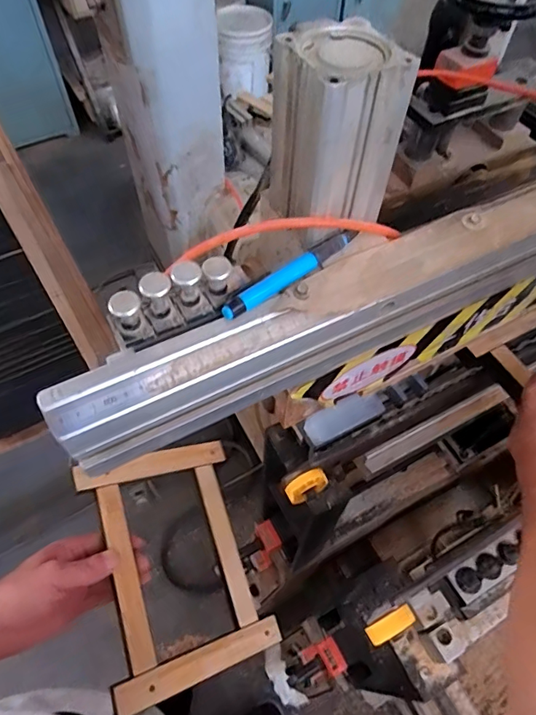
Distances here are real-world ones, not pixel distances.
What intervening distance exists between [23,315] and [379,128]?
1.916 feet

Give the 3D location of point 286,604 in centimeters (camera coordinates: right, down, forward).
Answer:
(5.6, 74.2, 143.1)

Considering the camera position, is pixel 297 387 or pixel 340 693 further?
pixel 340 693

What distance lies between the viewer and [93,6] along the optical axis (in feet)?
2.452

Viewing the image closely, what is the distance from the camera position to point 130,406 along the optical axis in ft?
0.980

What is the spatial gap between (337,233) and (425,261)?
0.226 feet

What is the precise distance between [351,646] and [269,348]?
772 mm

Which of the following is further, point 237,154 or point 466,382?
point 237,154

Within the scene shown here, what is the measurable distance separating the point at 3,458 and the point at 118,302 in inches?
63.89

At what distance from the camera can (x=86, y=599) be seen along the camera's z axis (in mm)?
497

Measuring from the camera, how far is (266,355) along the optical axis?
1.080 feet

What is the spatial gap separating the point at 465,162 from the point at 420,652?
68.4cm

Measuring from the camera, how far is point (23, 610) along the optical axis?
0.424 meters

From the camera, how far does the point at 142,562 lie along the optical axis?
50.8 centimetres

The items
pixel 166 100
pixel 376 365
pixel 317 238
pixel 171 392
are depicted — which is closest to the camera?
pixel 171 392

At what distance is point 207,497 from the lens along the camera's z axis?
1.900 ft

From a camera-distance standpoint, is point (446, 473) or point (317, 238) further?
point (446, 473)

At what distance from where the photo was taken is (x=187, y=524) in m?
1.487

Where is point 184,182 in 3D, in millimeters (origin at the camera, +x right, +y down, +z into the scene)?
(-159, -333, 906)

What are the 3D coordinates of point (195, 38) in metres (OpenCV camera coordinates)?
(-0.107, -0.473, 0.708)

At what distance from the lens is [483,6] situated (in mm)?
547

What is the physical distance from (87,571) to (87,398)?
0.259m

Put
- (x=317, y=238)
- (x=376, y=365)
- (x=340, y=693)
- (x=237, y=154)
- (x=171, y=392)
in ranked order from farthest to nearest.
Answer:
1. (x=340, y=693)
2. (x=237, y=154)
3. (x=376, y=365)
4. (x=317, y=238)
5. (x=171, y=392)
